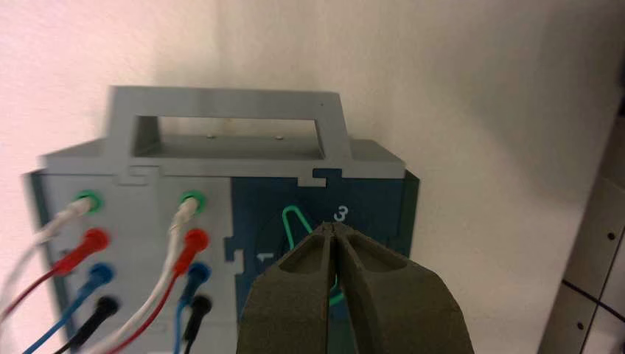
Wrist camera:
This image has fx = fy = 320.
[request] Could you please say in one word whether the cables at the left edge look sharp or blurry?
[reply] Blurry
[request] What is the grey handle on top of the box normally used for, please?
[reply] Lifting and carrying the box
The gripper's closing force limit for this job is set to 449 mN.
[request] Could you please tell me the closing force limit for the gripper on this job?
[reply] The gripper's closing force limit is 449 mN.
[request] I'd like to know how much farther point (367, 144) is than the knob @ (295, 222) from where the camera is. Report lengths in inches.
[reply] 1.7 in
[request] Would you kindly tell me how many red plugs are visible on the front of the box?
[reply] Two red plugs
